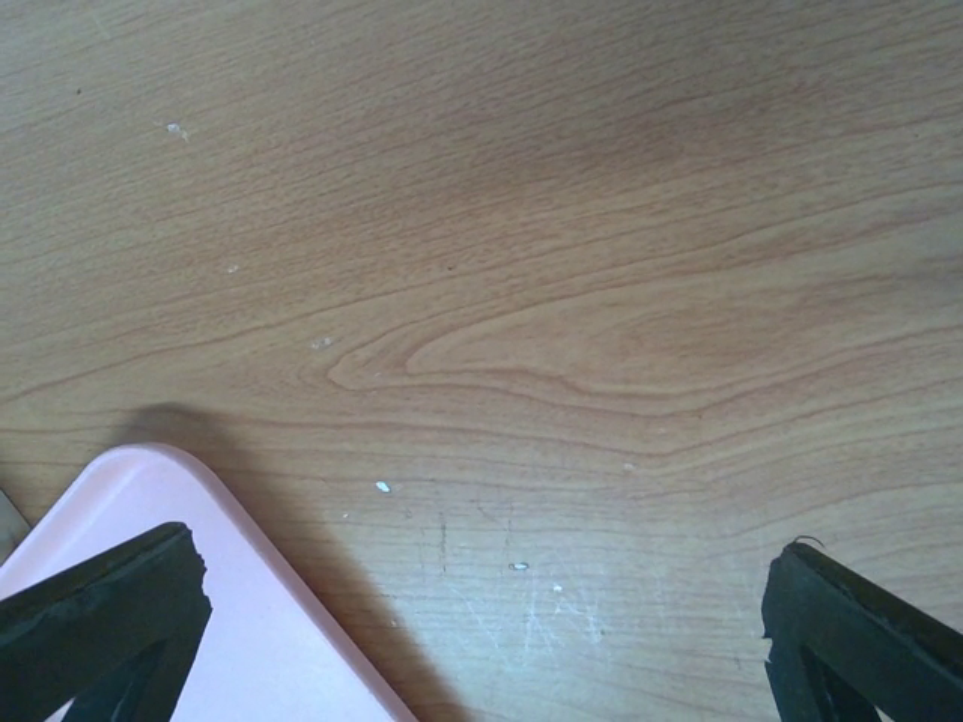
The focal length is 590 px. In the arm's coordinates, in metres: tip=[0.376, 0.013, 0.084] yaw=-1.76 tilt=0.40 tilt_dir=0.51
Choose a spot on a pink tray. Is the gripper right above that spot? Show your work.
Pink tray: at (276, 658)
Where the gripper would land: (560, 445)
Error right in the picture ≈ -0.096 m
Error up in the picture ≈ -0.084 m
Picture right, in the arm's axes = (cos(yaw), sin(yaw)) = (cos(-1.76), sin(-1.76)) = (-0.188, -0.982)
Picture up, in the arm's axes = (-sin(yaw), cos(yaw)) = (0.982, -0.188)
Move = error right × picture right + error up × picture up = -0.096 × (-0.188, -0.982) + (-0.084) × (0.982, -0.188) = (-0.064, 0.110) m
Target = tip + move = (0.376, 0.013) + (-0.064, 0.110) = (0.312, 0.123) m
Distance to move = √((-0.064)² + 0.110²) = 0.127 m
Lined up (within 0.02 m)? 0.127 ≥ 0.02, so no
